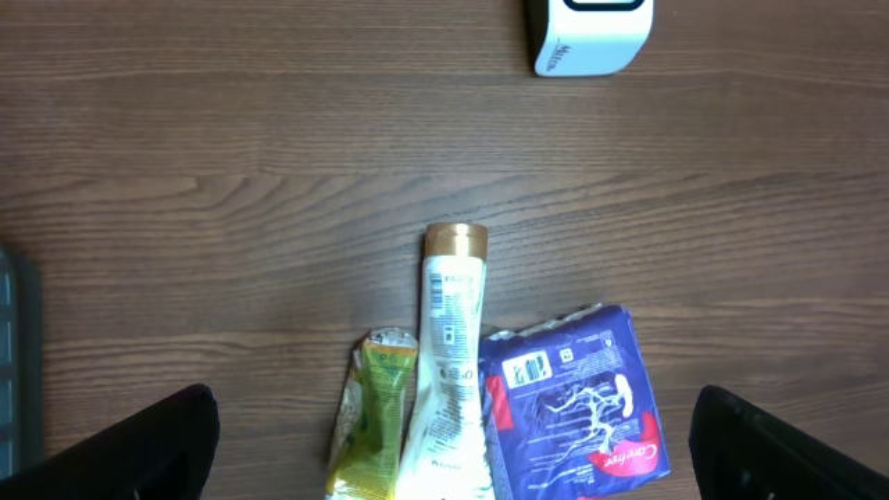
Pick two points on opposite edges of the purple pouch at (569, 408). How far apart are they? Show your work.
True size ~ 12.1 cm
Edges: (485, 427), (650, 390)
Size in pixels = sqrt((650 - 485)**2 + (427 - 390)**2) = 169 px
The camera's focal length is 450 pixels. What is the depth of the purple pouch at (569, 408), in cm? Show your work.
Depth = focal length * true size / size in pixels = 450 * 12.1 / 169 = 32.2 cm
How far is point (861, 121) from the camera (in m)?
0.451
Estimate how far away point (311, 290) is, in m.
0.359
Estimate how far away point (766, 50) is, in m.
0.447
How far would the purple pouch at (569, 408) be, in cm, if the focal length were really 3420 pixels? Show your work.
Depth = focal length * true size / size in pixels = 3420 * 12.1 / 169 = 244.9 cm
